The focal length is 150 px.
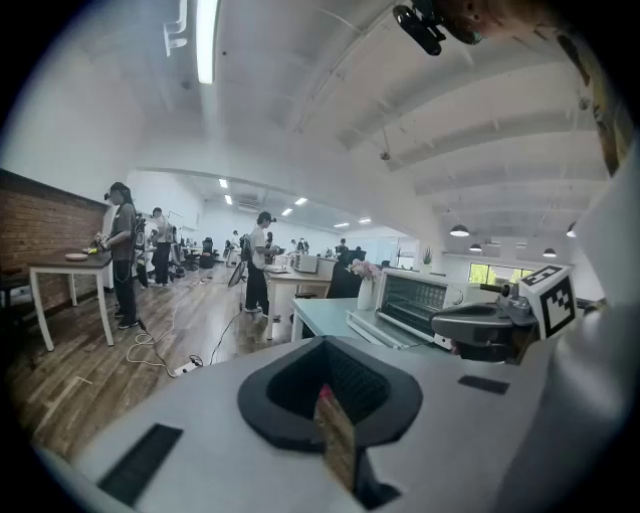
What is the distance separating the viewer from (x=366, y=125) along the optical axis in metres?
2.23

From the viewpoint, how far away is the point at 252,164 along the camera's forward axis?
2.35 m

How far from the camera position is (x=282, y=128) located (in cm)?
241.4

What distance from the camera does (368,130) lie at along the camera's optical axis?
7.643 ft

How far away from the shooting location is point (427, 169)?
2940 millimetres

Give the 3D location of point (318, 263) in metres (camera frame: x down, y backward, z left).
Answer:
(0.099, -2.279, 0.015)

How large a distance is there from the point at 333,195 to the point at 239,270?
240.7 cm

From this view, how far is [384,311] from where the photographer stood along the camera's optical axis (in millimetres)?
743

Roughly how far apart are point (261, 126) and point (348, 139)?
173.7 cm

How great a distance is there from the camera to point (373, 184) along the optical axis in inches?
140.06

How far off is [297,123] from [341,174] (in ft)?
4.56

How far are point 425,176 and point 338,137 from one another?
7.859 ft

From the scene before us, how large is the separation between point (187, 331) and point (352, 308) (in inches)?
68.79

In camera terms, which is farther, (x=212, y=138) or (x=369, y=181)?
(x=369, y=181)

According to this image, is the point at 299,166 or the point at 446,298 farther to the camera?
the point at 299,166

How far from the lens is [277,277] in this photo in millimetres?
1592

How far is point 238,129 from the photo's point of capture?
2.12 meters

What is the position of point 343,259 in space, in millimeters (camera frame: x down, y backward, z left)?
(27, -1601, -246)

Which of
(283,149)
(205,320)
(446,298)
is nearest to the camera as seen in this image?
(446,298)

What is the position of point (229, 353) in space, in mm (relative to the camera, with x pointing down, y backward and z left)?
(902, -1153, 849)

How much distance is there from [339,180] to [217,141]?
251.9cm

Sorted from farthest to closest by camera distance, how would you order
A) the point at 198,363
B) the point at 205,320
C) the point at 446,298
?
the point at 205,320
the point at 198,363
the point at 446,298

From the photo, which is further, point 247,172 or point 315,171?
point 315,171
